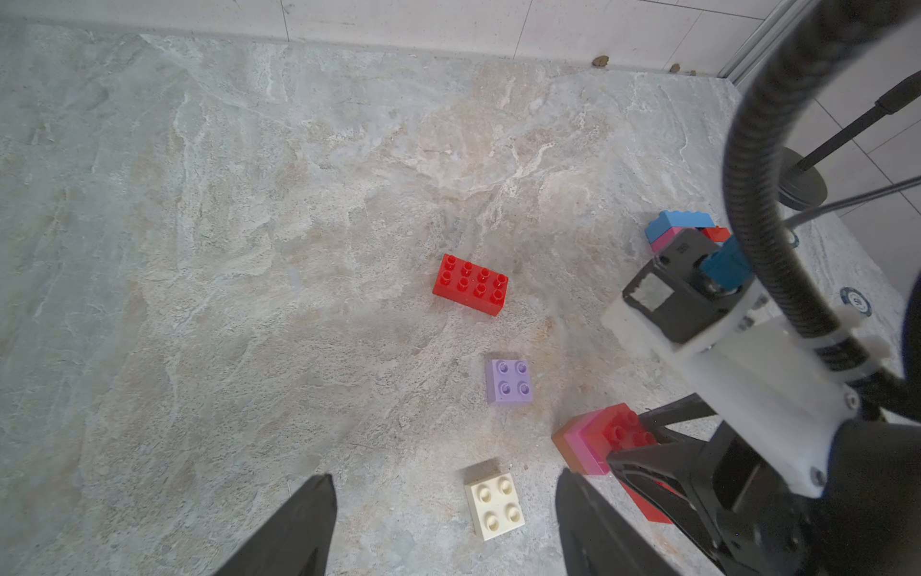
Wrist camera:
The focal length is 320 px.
The left/right gap between the gripper fingers and the red oblong brick at (470, 284) measures 2.0 cm to the right.
The fingertips would come level with the red oblong brick at (470, 284) after a forward move of 19.1 cm.
